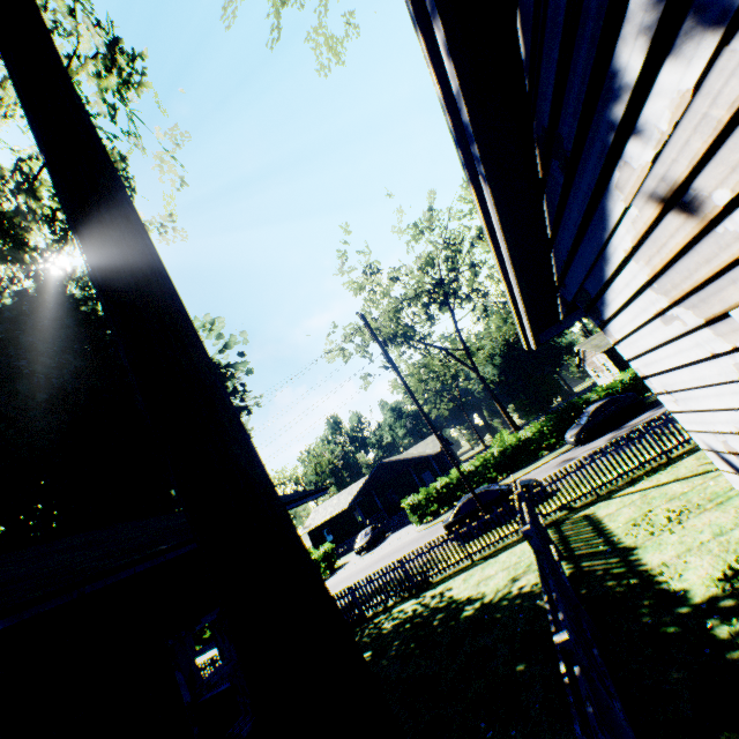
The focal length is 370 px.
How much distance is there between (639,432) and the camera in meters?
12.6

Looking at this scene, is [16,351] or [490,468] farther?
[490,468]

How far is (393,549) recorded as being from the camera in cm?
2664

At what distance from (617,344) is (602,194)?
208cm

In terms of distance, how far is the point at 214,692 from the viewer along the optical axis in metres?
7.89

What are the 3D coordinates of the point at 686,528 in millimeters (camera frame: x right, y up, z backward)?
(6641, -3327, -7742)

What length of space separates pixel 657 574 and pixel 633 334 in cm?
587

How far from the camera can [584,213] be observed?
3.11 meters

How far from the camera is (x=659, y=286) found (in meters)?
2.82

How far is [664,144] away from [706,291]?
1.01 m

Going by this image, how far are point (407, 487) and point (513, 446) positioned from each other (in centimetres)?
1895

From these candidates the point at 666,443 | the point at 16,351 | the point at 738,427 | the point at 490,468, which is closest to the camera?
the point at 738,427

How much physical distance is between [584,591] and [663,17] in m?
9.20

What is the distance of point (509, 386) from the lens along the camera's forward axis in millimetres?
69312

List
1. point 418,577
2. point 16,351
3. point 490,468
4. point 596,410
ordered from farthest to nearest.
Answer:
point 490,468 > point 596,410 > point 418,577 > point 16,351

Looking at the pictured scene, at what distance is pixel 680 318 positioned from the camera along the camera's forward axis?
2830 mm

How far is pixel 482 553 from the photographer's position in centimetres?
1380

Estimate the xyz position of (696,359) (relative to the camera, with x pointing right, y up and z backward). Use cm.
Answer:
(264, 8, -298)

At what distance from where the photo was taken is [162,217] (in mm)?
10898

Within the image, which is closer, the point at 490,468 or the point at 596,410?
the point at 596,410

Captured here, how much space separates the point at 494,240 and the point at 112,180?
4443mm

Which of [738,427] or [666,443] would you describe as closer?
[738,427]

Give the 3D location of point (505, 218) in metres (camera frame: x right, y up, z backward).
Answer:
(1.28, 1.42, -3.47)
